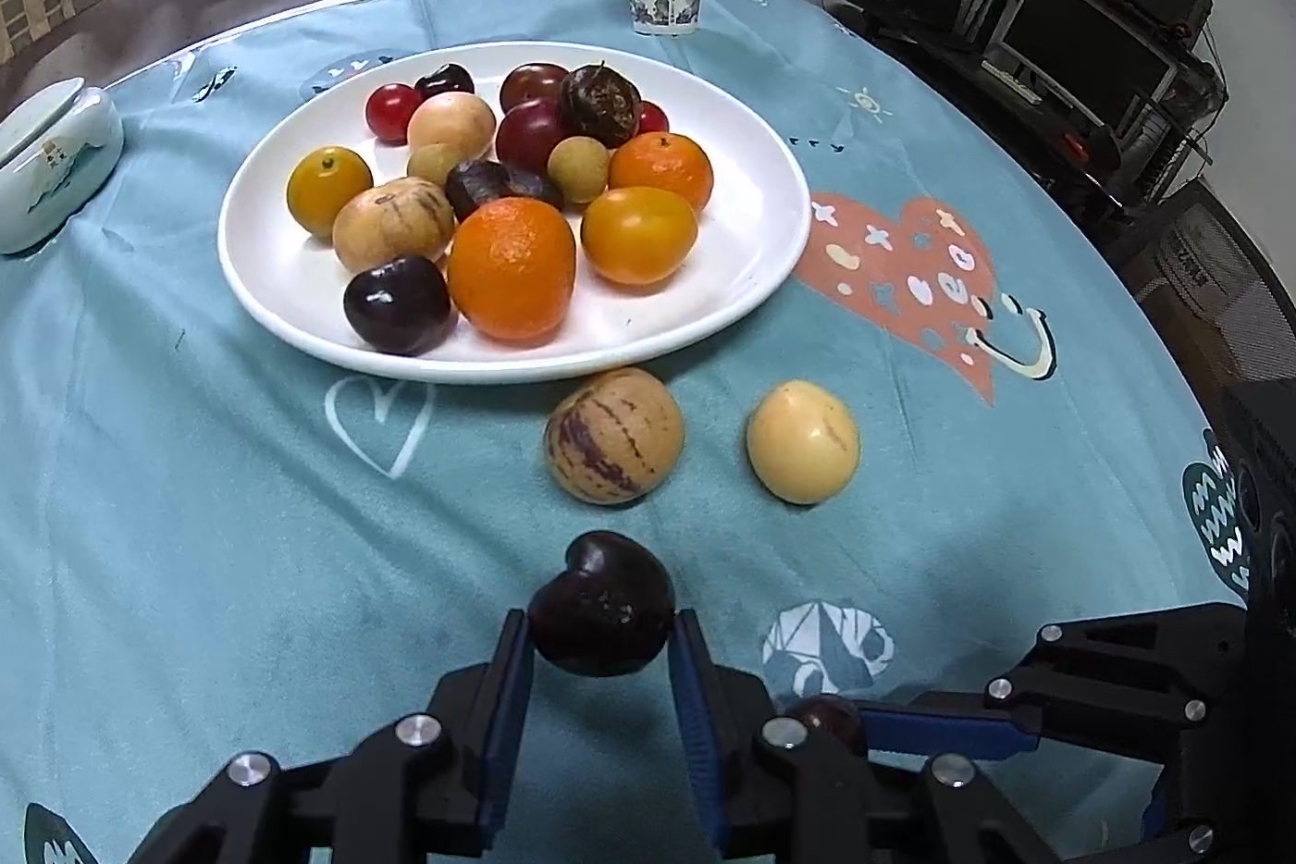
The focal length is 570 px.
**Compared with the pale yellow fruit located at [801, 429], is the white plate located at [287, 278] on the right or the left in the picture?**
left

**Relative to the pale yellow fruit located at [801, 429], how far left/right, up/down and forward/back is the striped tan fruit located at [616, 438], using the camera's directions?**
left: 0.055 m, then down: 0.004 m, then back: 0.013 m

**Is the striped tan fruit located at [616, 438] too wide to fit in the gripper, which opens to 0.02 m? (yes/no)**
yes

**Picture-wise, does getting the white plate located at [287, 278] to the striped tan fruit located at [616, 438] require moving it down or up?**
down

